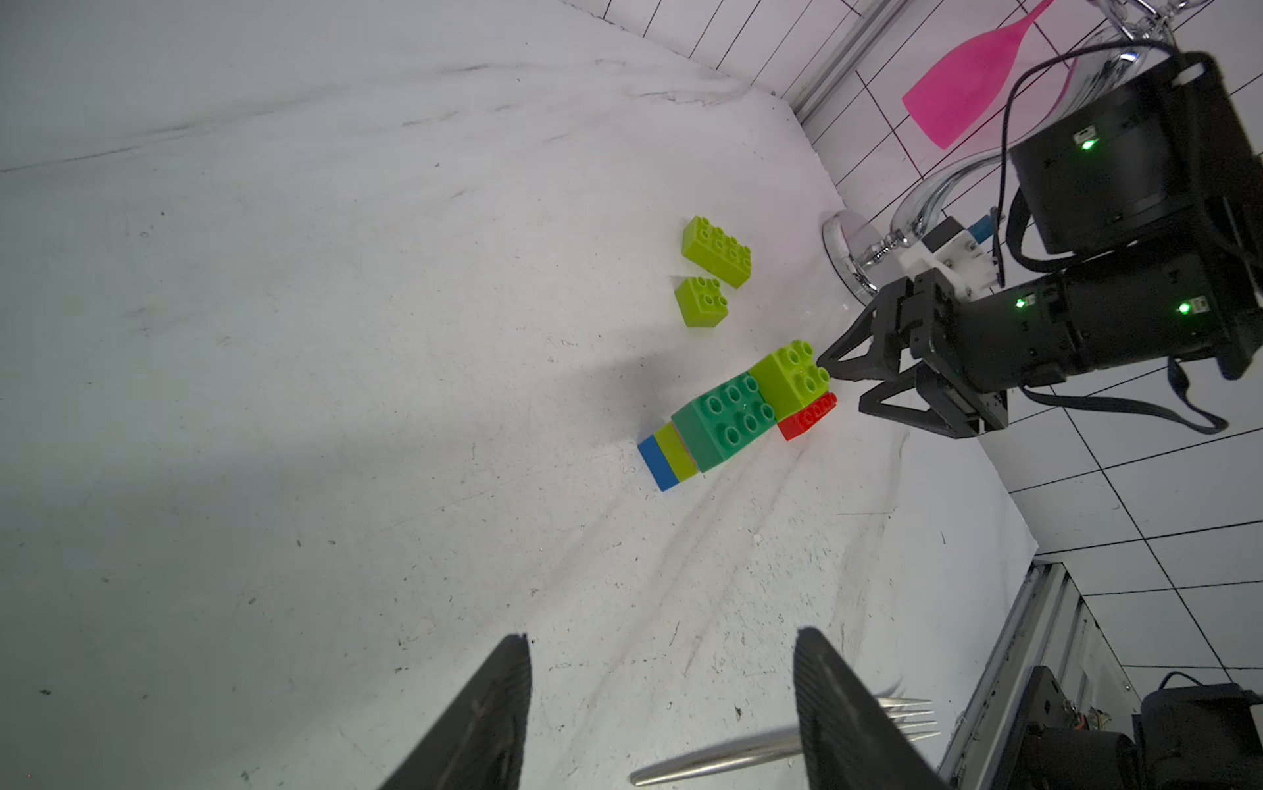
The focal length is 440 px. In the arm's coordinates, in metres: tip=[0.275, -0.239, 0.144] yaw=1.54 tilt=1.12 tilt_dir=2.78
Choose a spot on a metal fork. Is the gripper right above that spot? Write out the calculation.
Metal fork: at (752, 753)
Spot straight below the gripper: (485, 667)
Gap right in the picture ≈ 0.150 m
Gap up in the picture ≈ -0.034 m
Picture right, in the arm's axes = (cos(yaw), sin(yaw)) = (cos(1.54), sin(1.54)) = (0.031, 1.000)
Picture up, in the arm's axes = (-sin(yaw), cos(yaw)) = (-1.000, 0.031)
Move = gap right × picture right + gap up × picture up = 0.150 × (0.031, 1.000) + (-0.034) × (-1.000, 0.031) = (0.039, 0.149) m
New position = tip + move = (0.275, -0.239) + (0.039, 0.149) = (0.314, -0.090) m
Length of the move = √(0.039² + 0.149²) = 0.154 m
Lined up (within 0.02 m)? 0.154 ≥ 0.02, so no
